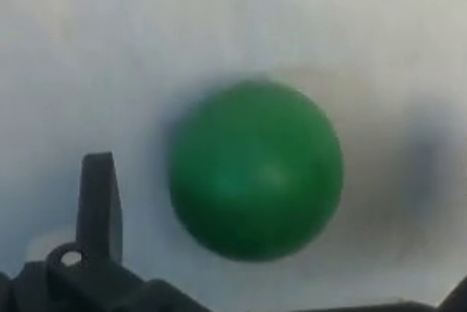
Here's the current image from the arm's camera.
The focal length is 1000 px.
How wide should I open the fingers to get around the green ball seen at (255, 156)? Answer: 42 millimetres
